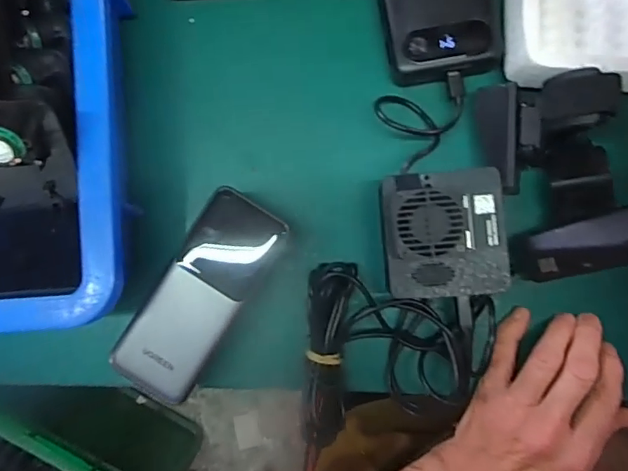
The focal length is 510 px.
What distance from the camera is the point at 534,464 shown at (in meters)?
0.31

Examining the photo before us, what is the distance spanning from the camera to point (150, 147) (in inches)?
13.61

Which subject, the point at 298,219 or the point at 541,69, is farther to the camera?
the point at 298,219

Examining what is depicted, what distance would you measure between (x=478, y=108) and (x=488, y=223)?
3.31 inches

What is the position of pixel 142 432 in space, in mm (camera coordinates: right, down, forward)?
(-353, 405, 1043)

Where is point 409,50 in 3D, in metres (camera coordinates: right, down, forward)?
(0.062, -0.120, 0.329)

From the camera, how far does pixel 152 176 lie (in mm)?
340

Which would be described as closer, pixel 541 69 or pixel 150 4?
pixel 541 69

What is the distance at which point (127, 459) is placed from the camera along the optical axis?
1010mm

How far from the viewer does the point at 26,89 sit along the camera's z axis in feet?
0.85

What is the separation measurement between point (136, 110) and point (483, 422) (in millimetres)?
312

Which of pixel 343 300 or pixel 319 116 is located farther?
pixel 319 116

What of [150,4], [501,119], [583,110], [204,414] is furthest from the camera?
[204,414]

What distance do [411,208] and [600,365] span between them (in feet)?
0.52

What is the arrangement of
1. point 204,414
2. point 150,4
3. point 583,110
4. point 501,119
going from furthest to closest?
point 204,414 → point 150,4 → point 501,119 → point 583,110

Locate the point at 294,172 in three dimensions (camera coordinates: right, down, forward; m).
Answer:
(-0.014, -0.045, 0.363)

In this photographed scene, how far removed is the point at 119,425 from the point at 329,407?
84.0 centimetres

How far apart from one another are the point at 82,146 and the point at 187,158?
94 millimetres

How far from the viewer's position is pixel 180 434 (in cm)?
109.1

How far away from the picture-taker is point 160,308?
302 millimetres

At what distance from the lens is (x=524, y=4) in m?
0.31

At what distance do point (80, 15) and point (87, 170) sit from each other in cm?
8.4

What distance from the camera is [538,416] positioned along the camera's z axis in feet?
1.02
